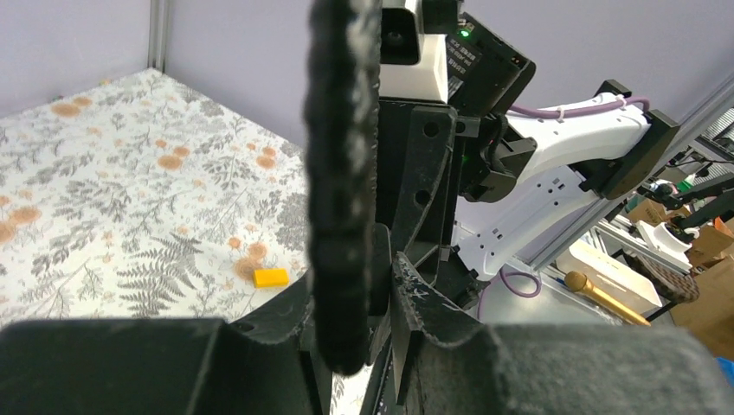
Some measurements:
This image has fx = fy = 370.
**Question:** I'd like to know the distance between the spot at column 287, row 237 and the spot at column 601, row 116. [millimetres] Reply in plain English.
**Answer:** Looks like 496 mm.

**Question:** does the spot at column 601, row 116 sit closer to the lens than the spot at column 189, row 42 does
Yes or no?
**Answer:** yes

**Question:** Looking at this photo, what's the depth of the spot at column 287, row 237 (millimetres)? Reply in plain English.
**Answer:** Its depth is about 660 mm.

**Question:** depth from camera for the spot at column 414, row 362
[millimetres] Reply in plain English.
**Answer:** Maybe 67 mm.

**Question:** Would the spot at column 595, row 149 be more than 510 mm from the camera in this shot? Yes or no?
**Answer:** no

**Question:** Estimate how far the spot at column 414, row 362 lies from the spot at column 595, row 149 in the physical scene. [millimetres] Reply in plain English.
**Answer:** Best guess: 411 mm.

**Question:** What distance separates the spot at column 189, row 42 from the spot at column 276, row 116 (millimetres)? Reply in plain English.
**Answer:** It comes to 248 mm.

